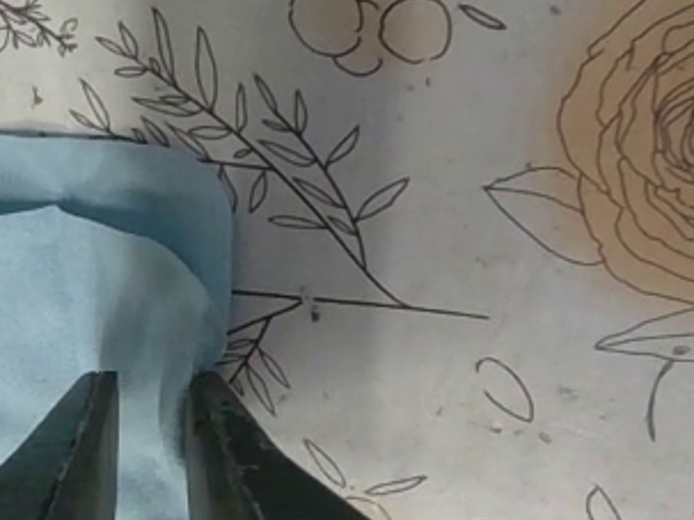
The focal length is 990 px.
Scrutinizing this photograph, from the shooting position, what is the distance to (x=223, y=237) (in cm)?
13.6

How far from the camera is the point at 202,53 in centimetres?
12.5

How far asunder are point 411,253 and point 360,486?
4.1cm

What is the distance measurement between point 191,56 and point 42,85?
0.91 inches

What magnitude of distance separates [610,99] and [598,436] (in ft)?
0.151

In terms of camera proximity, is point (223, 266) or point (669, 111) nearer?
point (669, 111)

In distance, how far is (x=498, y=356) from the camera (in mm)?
136

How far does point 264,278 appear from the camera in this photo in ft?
0.455

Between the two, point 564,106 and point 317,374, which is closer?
point 564,106

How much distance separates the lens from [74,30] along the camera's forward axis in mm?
128

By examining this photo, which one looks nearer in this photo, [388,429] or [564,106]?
[564,106]

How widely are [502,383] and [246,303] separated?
0.119 feet

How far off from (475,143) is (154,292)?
49 mm

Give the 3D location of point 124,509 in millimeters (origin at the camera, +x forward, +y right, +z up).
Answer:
(163, -37, -42)

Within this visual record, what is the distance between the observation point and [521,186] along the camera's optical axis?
124 millimetres

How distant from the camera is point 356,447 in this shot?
0.149m

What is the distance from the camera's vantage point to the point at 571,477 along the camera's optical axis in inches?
5.60

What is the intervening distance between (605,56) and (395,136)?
0.082 ft

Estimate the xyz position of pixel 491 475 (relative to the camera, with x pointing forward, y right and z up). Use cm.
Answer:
(14.5, 1.9, -3.0)

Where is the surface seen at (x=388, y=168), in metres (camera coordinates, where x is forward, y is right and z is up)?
(0.127, 0.005, 0.011)

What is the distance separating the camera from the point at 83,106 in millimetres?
133
